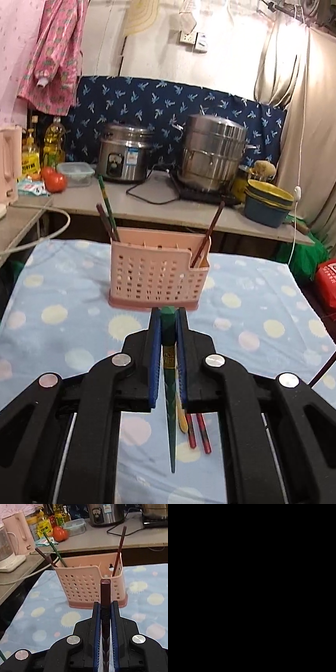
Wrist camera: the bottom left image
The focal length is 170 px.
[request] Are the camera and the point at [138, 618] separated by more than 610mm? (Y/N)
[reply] N
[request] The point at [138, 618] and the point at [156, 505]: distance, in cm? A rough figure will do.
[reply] The distance is about 67cm.
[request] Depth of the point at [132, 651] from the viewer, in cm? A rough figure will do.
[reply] Approximately 7cm.
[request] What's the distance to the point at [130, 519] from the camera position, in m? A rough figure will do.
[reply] I'd say 1.08m.
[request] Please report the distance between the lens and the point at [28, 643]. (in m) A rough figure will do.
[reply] Roughly 0.45m from the viewpoint.
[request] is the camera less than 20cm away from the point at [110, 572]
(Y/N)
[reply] N
